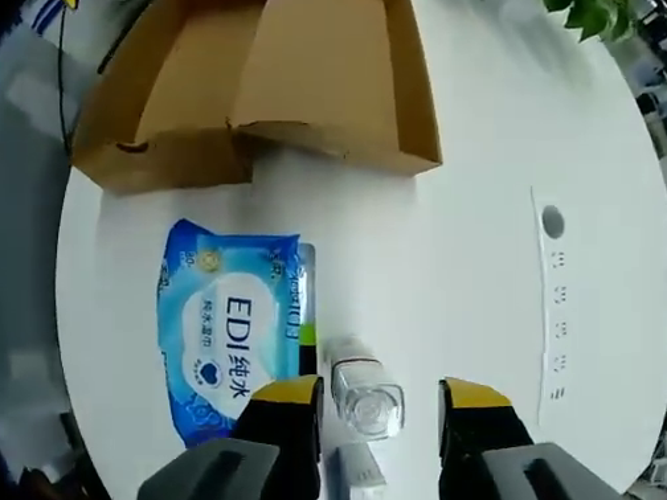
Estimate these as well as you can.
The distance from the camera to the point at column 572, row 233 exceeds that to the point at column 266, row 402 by 0.17 metres.
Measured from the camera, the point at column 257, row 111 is 0.16 metres away.
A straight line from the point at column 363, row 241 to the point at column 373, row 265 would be 0.02 metres long.
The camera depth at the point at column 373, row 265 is 0.23 metres.
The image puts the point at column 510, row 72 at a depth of 0.29 metres.
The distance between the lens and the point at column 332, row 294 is 0.23 metres.
